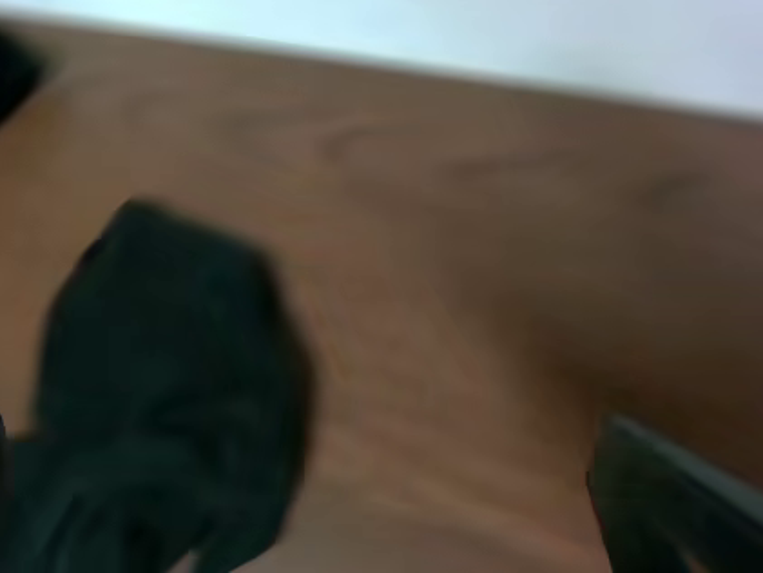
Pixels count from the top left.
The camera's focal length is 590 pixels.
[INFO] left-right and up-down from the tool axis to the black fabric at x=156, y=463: left: 90 millimetres, down: 204 millimetres
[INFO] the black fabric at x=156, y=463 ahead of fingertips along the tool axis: 203 millimetres
